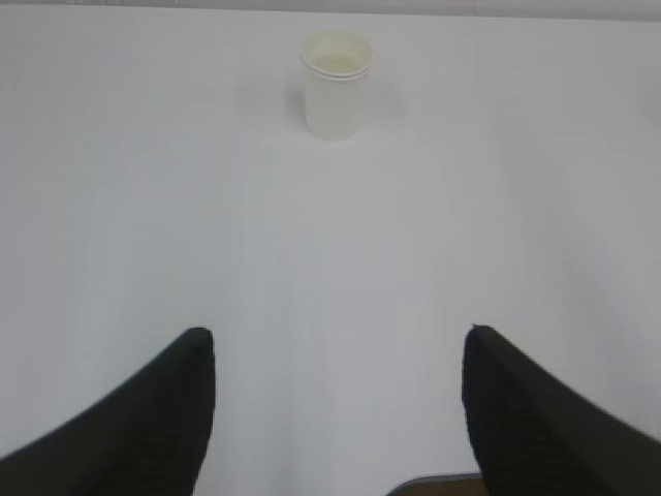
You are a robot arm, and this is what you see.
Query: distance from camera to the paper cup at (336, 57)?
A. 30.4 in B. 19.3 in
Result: B. 19.3 in
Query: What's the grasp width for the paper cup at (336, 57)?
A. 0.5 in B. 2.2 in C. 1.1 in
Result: B. 2.2 in
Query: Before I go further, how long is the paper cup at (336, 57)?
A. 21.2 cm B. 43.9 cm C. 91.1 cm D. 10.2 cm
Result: D. 10.2 cm
